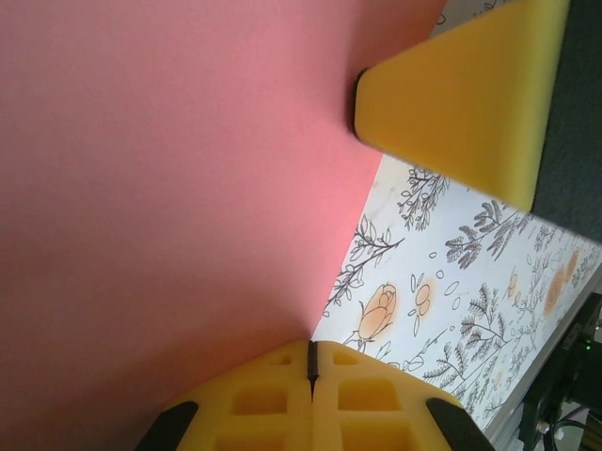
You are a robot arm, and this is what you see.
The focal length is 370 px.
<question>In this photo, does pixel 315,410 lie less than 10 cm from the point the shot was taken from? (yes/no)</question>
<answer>yes</answer>
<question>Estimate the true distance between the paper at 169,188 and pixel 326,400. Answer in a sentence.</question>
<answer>Going straight from the paper at 169,188 to pixel 326,400 covers 45 mm.</answer>
